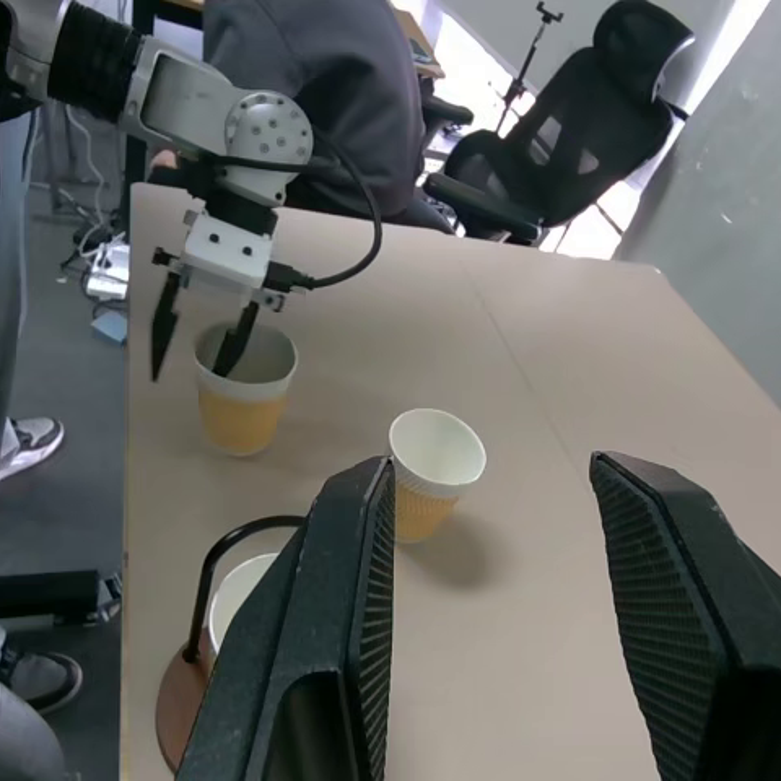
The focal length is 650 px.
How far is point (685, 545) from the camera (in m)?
0.07
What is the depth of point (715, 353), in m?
0.87
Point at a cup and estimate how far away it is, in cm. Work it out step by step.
Pixel: (438, 454)
Endpoints: (434, 411), (443, 521)
Apparent size = sqrt((443 - 434)**2 + (521 - 411)**2) = 110 px
Physical size ~ 7.9 cm
Depth = focal length * physical size / apparent size = 650 * 7.9 / 110 = 46.7 cm
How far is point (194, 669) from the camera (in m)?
0.37
